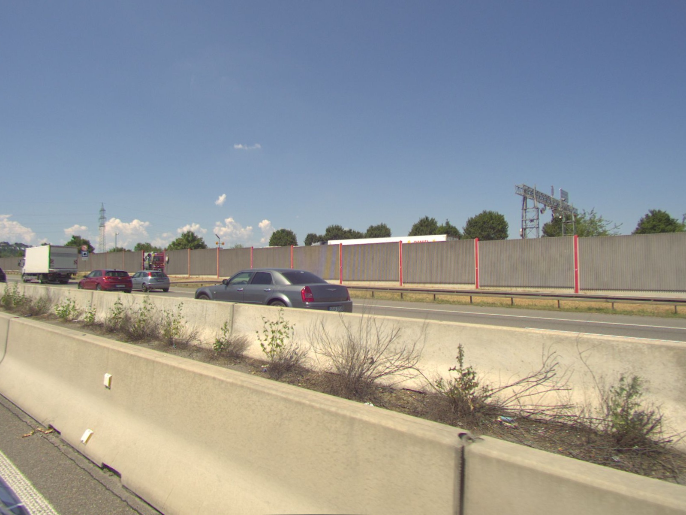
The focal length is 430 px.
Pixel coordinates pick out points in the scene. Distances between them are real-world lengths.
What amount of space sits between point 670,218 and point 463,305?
5907cm

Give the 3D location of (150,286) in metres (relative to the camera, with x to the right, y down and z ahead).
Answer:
(-12.67, 1.81, 27.45)

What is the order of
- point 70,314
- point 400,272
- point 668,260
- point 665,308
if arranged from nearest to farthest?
point 70,314, point 665,308, point 668,260, point 400,272

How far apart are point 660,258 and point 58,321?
91.5ft

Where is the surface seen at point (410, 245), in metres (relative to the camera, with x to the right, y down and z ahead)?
(5.15, -0.87, 33.17)

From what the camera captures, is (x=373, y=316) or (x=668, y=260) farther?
(x=668, y=260)

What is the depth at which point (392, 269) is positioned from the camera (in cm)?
3405

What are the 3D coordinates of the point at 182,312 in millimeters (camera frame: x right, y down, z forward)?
(-3067, 1024, 8004)

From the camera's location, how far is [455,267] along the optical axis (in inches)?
1217

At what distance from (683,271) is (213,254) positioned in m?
41.5

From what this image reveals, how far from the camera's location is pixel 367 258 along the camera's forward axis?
117 ft

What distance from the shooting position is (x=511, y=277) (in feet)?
93.8

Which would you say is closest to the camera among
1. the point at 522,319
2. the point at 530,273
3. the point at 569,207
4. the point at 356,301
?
the point at 356,301

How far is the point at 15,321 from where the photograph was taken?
11.5 metres

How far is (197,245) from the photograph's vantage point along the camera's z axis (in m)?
75.4

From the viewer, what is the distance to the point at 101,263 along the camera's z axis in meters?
67.5

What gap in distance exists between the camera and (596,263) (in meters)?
25.8

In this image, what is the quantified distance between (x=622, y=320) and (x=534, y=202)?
14982 millimetres

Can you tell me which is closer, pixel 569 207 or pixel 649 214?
pixel 569 207

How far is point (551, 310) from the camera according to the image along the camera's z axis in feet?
62.9

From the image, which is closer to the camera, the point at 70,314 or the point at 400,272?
the point at 70,314

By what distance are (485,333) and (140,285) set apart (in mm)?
19654

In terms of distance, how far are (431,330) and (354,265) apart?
25400 mm
